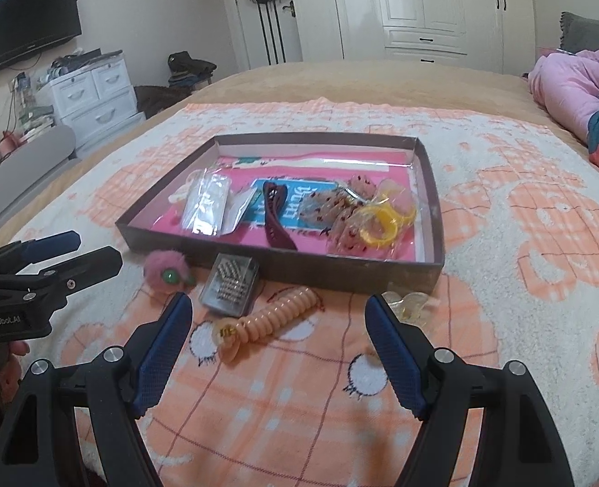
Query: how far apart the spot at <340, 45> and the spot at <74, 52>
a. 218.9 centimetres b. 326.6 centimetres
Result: a. 218.9 centimetres
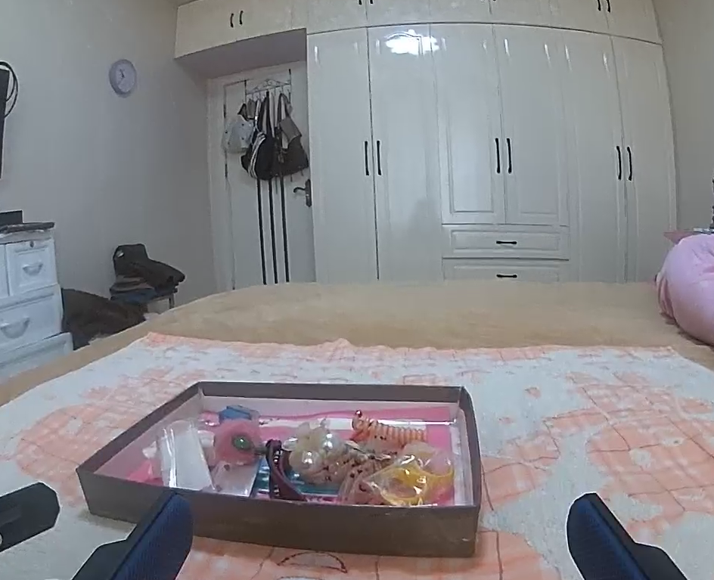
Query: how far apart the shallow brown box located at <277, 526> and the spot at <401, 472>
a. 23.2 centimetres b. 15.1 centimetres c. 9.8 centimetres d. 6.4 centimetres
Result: c. 9.8 centimetres
